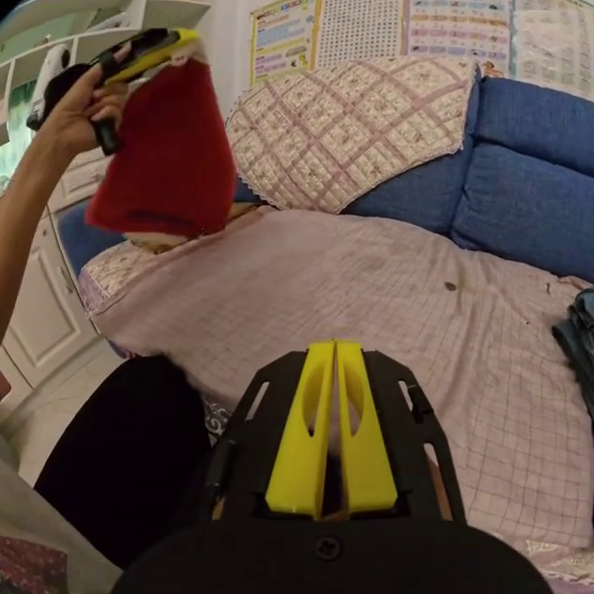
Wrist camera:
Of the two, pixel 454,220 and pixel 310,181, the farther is pixel 310,181.
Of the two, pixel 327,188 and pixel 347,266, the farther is pixel 327,188.
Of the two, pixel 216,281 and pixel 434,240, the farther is pixel 434,240.
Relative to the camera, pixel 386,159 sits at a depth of 135 cm.
